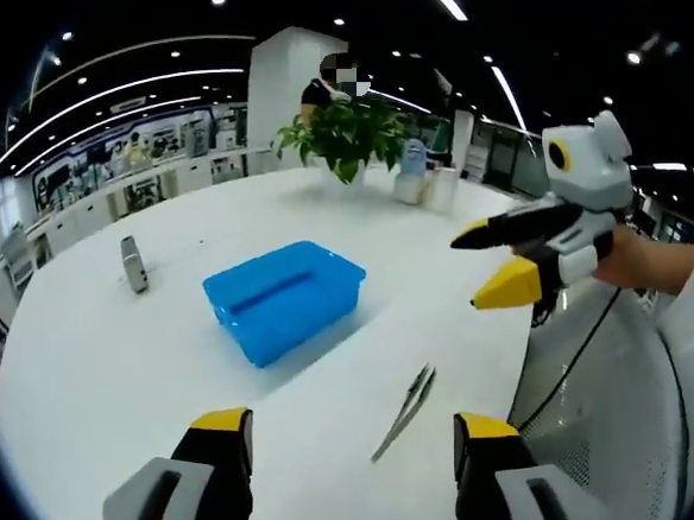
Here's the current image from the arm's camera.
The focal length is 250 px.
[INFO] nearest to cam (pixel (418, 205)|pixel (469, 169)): pixel (418, 205)
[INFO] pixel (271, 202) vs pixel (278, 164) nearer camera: pixel (271, 202)
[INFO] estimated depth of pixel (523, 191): 414.6 centimeters
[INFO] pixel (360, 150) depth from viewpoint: 63.9 centimeters
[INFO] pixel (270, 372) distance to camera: 22.5 centimeters
